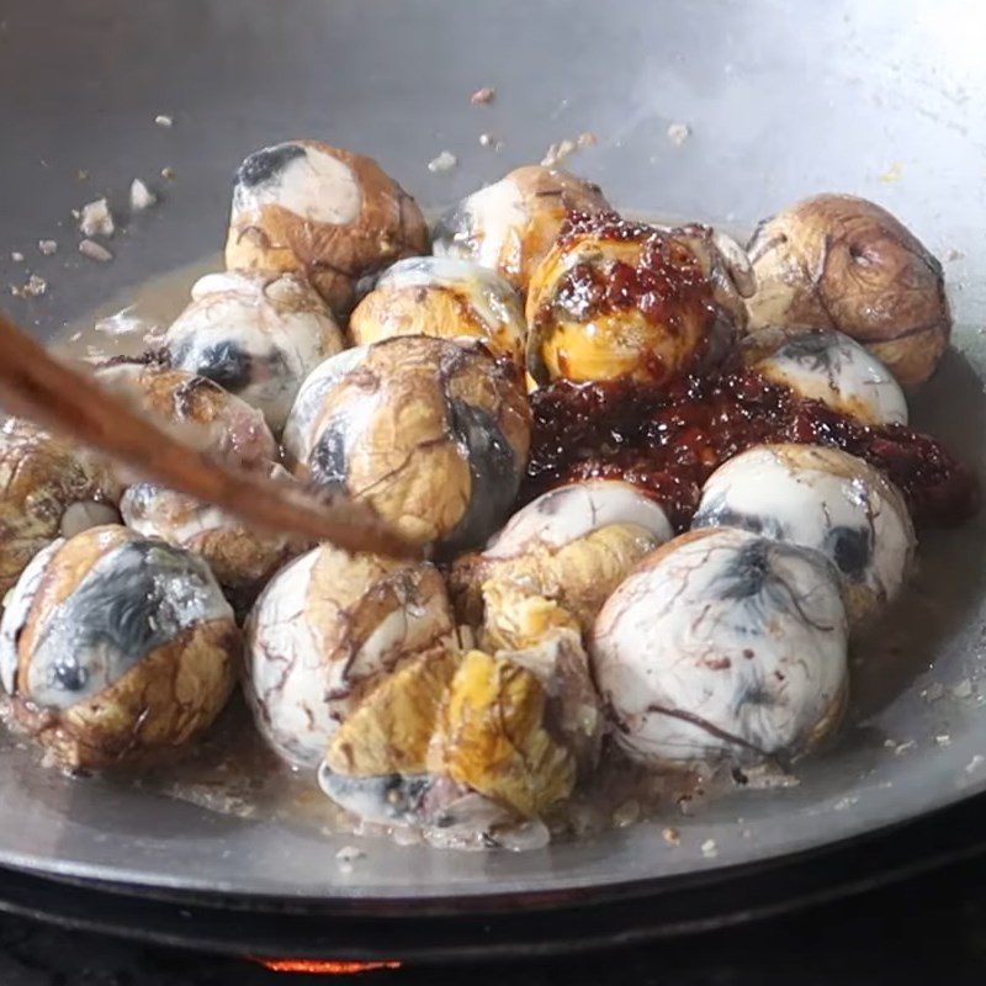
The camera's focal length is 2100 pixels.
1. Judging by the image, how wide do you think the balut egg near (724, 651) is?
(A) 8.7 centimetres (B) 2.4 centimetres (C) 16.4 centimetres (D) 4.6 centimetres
D
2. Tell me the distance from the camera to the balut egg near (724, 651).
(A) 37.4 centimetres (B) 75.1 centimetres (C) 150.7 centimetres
A
